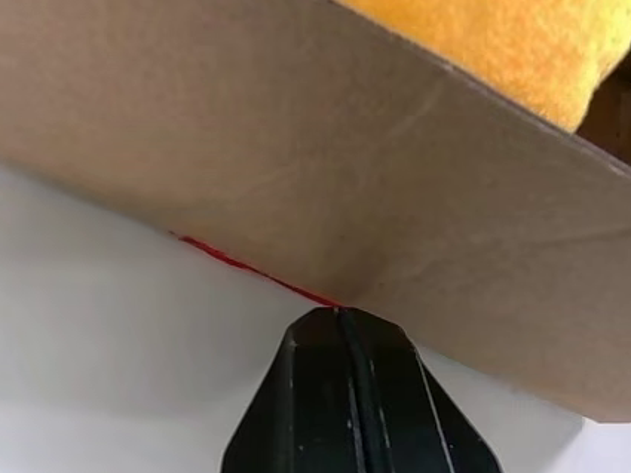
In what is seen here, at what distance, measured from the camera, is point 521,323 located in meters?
0.09

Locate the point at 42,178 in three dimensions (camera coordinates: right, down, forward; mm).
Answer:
(-45, -10, 96)

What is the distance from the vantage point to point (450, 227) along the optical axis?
6.8 cm

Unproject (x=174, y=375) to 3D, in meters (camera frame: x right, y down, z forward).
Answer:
(-0.024, 0.024, 0.098)

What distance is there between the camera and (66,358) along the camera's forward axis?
93 millimetres

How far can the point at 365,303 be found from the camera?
0.10m

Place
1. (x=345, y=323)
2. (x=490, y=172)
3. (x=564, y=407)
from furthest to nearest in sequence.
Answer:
1. (x=564, y=407)
2. (x=345, y=323)
3. (x=490, y=172)

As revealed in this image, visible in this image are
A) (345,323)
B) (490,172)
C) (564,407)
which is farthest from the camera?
(564,407)

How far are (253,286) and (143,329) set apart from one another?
0.068 ft

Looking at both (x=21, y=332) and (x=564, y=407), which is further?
(x=564, y=407)

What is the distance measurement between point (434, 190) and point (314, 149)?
0.01m

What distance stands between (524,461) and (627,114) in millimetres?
93

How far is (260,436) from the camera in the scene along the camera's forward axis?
0.208ft

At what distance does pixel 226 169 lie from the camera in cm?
6.9

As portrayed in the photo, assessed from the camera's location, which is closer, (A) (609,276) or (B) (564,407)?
(A) (609,276)

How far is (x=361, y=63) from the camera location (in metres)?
0.05

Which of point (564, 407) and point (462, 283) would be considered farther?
point (564, 407)

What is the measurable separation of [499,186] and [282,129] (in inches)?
0.88

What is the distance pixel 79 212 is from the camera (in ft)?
0.32

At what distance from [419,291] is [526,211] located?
28 mm

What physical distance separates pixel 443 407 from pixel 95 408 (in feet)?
0.19

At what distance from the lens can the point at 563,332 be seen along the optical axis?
86 mm

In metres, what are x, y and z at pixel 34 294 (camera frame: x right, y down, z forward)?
(-0.046, 0.010, 0.094)
